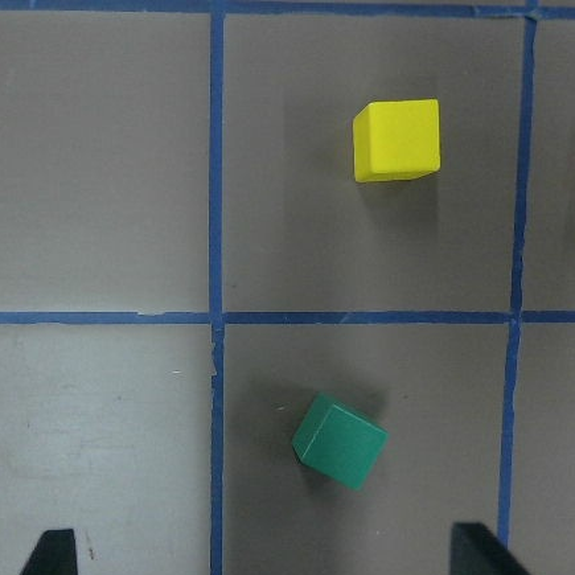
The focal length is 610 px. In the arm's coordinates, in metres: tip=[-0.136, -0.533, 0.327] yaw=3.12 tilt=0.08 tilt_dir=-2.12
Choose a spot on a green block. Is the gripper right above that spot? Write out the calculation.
Green block: pixel (337, 442)
Going straight down, the gripper lands at: (213, 373)
Error right in the image ≈ 0.089 m
Error up in the image ≈ -0.046 m
Image right, in the arm's axes = (cos(yaw), sin(yaw)) = (cos(3.12), sin(3.12)) = (-1.000, 0.022)
Image up, in the arm's axes = (-sin(yaw), cos(yaw)) = (-0.022, -1.000)
Move = error right · image right + error up · image up = 0.089 · (-1.000, 0.022) + (-0.046) · (-0.022, -1.000) = (-0.088, 0.048) m
Target = tip + move = (-0.136, -0.533) + (-0.088, 0.048) = (-0.224, -0.485) m
Distance to move = √((-0.088)² + 0.048²) = 0.100 m
Lined up (within 0.02 m)? 0.100 ≥ 0.02, so no
